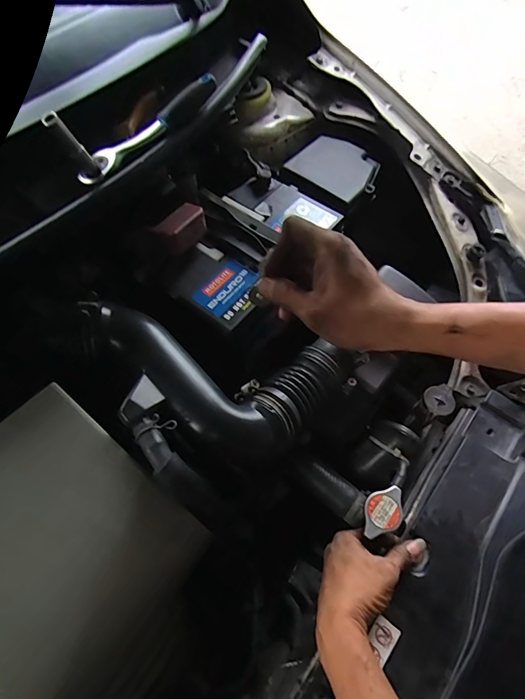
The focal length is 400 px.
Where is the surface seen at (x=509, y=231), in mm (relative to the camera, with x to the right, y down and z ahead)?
(363, -174, 580)

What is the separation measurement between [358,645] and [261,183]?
562 millimetres

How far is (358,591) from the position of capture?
38.7 cm

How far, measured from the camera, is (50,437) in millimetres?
358

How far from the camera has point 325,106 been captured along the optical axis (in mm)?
662

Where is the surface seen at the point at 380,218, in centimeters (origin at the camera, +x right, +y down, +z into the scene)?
(21.4, -23.8, 71.9)

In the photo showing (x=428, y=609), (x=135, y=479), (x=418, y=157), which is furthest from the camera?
(x=418, y=157)

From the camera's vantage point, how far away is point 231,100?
0.53 m

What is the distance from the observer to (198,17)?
0.55m

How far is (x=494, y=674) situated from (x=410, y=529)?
14.1 cm

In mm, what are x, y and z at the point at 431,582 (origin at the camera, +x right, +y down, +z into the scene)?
(185, 255, 432)

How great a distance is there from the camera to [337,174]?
1.999ft

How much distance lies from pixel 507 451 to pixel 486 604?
0.639ft

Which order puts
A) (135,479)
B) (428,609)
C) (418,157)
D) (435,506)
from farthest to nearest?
(418,157) → (435,506) → (428,609) → (135,479)

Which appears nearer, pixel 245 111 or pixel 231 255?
pixel 231 255

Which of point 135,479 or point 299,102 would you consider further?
point 299,102

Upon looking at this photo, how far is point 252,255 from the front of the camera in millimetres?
503

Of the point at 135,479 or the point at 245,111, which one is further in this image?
the point at 245,111

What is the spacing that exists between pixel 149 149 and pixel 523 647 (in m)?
0.65

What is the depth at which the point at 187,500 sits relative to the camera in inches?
15.20

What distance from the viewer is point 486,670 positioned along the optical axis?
38.7 cm

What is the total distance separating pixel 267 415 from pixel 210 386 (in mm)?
67

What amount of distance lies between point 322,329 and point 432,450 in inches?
14.99
